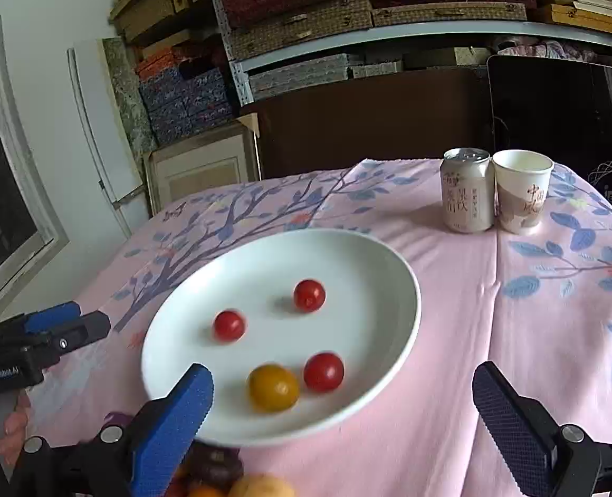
As seen in the photo, which lies farther from the camera: the spot at pixel (296, 264) or the spot at pixel (526, 297)?

spot at pixel (296, 264)

Estimate the distance from the camera to the can located at (466, 198). In centimetres, please. Digits only.

32.3

the depth at the spot at pixel (156, 414) (centimetres)? Digits only.

7.7

The spot at pixel (331, 122) or the spot at pixel (520, 360), farther from camera?

spot at pixel (331, 122)

